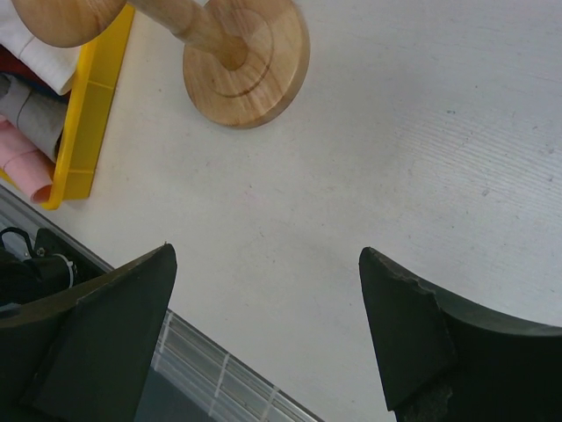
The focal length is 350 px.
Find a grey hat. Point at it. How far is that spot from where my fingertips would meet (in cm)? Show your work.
Where the fingertips would meet: at (266, 254), depth ≈ 14.9 cm
Grey hat: at (38, 114), depth ≈ 42.9 cm
Forward = object depth - fingertip depth = 42.9 - 14.9 = 28.0 cm
Right of the fingertips ≈ -30.0 cm
Down from the fingertips ≈ -14.4 cm
Total distance = √(forward² + right² + down²) = √(28.0² + (-30.0)² + (-14.4)²) = 43.5 cm
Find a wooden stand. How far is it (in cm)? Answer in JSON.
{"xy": [247, 53], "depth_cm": 35.8}
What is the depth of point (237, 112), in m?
0.376
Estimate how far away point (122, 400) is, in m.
0.100
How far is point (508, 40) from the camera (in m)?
0.282
